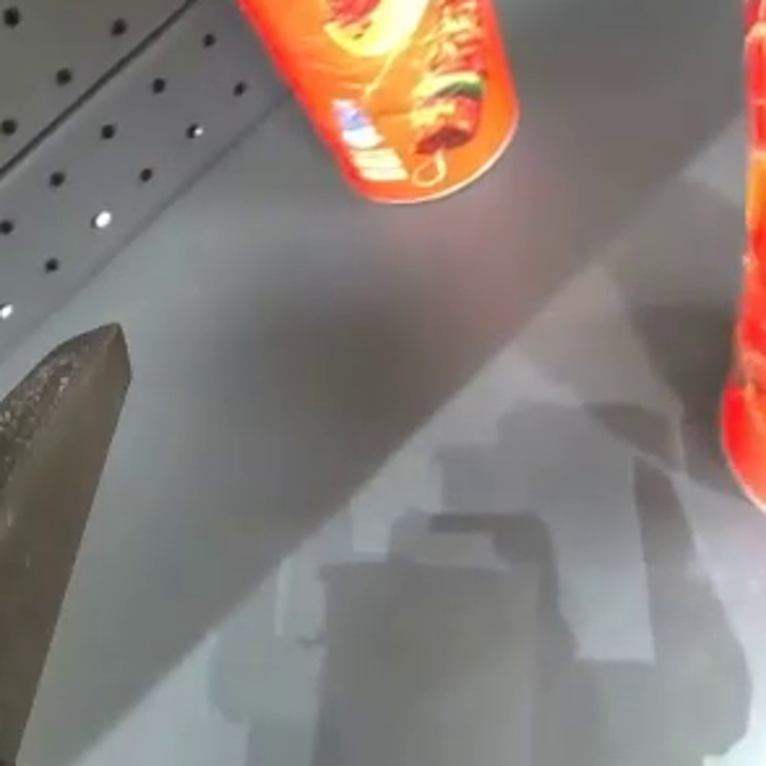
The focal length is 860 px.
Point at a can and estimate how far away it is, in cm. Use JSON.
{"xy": [371, 9], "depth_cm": 22.8}
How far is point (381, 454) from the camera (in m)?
0.234
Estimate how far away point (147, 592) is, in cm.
23.3
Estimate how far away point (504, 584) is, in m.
0.208
